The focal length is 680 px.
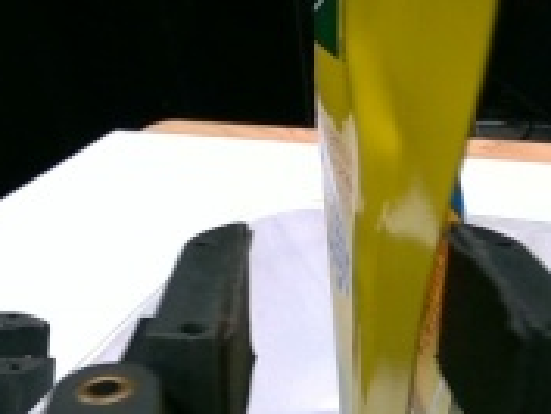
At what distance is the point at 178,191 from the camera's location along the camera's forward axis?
473 millimetres

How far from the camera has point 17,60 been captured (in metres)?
1.280

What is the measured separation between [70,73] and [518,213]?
46.69 inches

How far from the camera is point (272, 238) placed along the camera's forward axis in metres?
0.250

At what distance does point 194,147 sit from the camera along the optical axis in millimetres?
536

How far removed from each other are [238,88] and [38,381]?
1378mm

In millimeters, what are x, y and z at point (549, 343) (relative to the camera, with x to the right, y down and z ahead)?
(30, 15, 72)

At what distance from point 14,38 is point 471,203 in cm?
110.2

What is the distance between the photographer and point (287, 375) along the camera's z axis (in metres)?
0.243

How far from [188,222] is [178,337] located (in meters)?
0.360

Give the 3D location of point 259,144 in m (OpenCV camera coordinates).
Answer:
(-0.011, -0.046, 0.517)

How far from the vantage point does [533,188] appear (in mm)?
391

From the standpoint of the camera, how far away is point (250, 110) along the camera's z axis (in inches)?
60.67

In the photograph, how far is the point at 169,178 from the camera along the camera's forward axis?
49.2 cm

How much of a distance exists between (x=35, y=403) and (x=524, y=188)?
302 millimetres

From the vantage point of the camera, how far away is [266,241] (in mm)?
252

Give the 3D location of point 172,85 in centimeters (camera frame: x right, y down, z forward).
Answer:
(-22.6, -26.6, 152.4)
